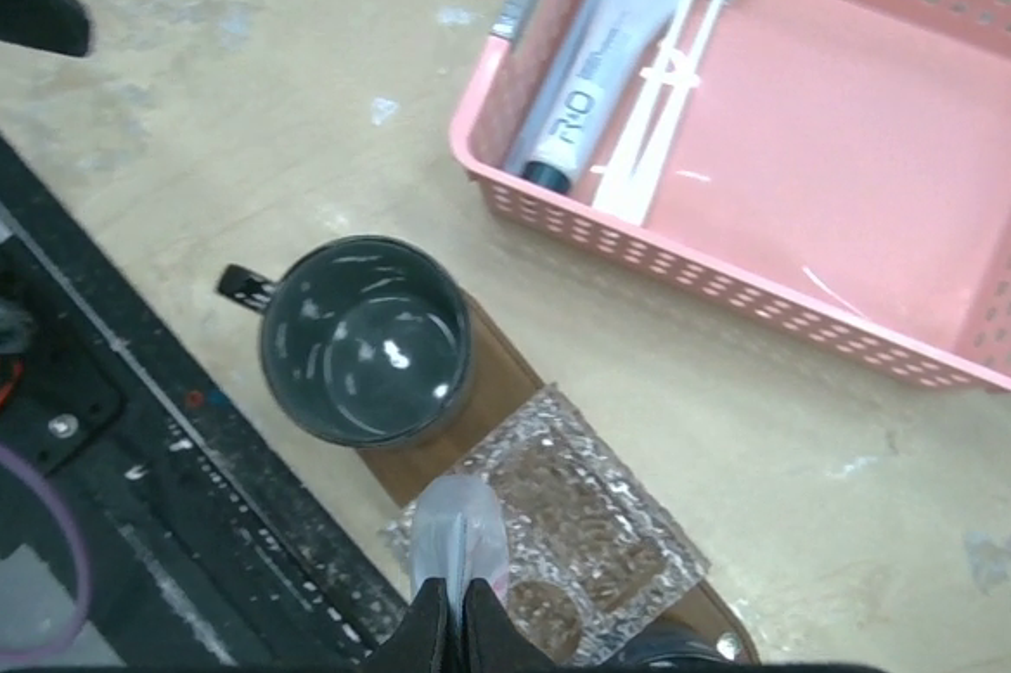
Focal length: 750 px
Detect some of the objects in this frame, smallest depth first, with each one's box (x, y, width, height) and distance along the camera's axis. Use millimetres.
- brown tray: [360, 296, 400, 368]; 397 mm
- dark gray mug: [218, 235, 255, 213]; 398 mm

